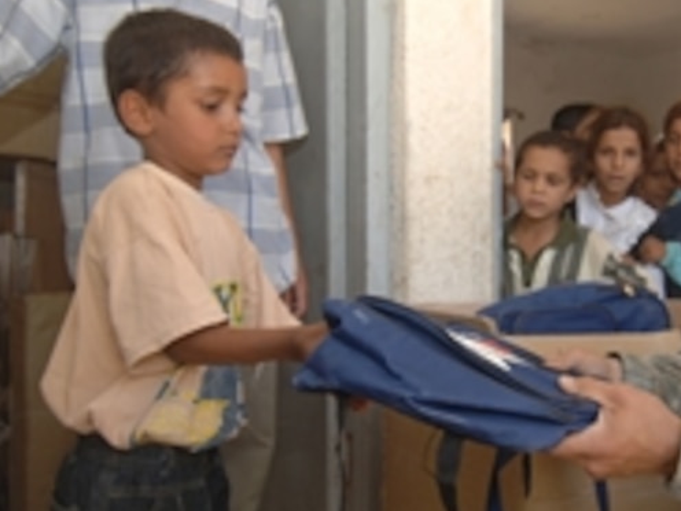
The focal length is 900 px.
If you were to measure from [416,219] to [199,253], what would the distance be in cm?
80

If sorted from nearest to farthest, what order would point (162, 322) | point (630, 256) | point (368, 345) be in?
point (368, 345)
point (162, 322)
point (630, 256)

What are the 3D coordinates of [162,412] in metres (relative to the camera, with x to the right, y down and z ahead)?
(-0.27, 0.24, 1.44)

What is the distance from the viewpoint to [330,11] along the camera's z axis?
7.26 feet

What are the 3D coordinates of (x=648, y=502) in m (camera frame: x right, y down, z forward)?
(0.50, 0.41, 1.42)

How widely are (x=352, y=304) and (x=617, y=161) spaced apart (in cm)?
182

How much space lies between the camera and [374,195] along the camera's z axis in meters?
2.14

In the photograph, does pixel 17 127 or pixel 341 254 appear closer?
pixel 341 254

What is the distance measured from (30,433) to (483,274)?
123 cm

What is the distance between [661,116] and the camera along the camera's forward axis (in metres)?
7.84

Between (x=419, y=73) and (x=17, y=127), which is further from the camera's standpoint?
(x=17, y=127)

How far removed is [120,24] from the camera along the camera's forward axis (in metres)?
1.74

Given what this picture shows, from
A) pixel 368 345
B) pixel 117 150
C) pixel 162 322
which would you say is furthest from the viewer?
pixel 117 150

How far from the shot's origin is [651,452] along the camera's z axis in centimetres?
102

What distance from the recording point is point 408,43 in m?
2.16

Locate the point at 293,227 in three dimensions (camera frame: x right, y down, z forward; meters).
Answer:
(-0.11, -0.07, 2.25)

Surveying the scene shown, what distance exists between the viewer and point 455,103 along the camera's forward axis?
2.22m

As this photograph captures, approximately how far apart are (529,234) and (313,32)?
803mm

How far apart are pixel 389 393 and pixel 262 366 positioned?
3.56 feet

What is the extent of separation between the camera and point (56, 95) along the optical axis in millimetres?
3193

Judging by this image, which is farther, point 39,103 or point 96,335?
point 39,103

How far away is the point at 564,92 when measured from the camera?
7774 millimetres

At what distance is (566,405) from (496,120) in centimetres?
138
